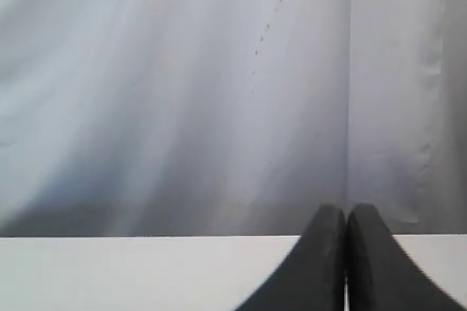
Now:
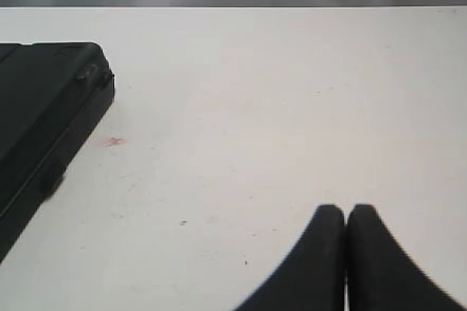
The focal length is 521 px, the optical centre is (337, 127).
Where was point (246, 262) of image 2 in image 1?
out of view
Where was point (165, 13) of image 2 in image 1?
[247, 245]
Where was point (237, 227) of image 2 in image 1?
out of view
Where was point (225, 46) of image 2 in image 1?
hidden
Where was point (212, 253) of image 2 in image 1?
out of view
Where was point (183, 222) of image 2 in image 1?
out of view
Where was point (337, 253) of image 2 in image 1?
on the gripper
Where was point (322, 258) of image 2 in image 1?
on the gripper
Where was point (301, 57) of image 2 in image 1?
out of view
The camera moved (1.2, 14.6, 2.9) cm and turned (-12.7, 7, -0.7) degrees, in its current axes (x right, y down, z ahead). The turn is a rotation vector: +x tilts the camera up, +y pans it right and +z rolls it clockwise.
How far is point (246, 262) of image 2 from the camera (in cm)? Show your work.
Match in image 1: out of view, so can't triangulate
Depth by eye ≈ 33.9 cm
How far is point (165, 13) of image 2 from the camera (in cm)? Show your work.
Match in image 1: (247, 245)
Lens distortion: small
Corrected for the turn = (247, 245) rotated by (12.7, -7, 0.7) degrees = (182, 128)
Disparity in y = 128 − 13 = 115 px
Pixels from centre = 128 − 127 = 1 px
Depth = (focal length × move down − pixels from centre × move ahead) ÷ disparity = (521 × 14.6 − 1 × 2.9) ÷ 115 = (7606.6 − 2.9) ÷ 115 = 7603.7 ÷ 115 = 66.1 cm
